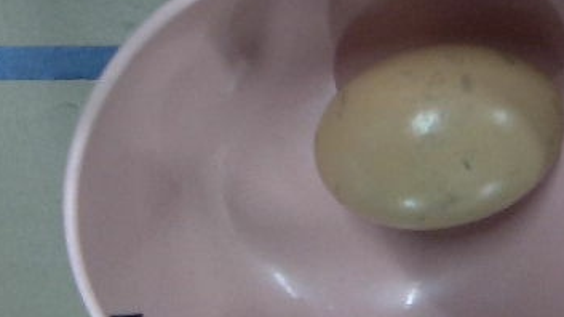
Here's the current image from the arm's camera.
> Give your best guess for how wide the egg at [440, 136] is.
The egg at [440, 136] is approximately 5.8 cm in width.
> Tell me which of the egg at [440, 136] and the bowl at [184, 207] sits nearer to the lens.
Of the egg at [440, 136] and the bowl at [184, 207], the lower depth value goes to the egg.
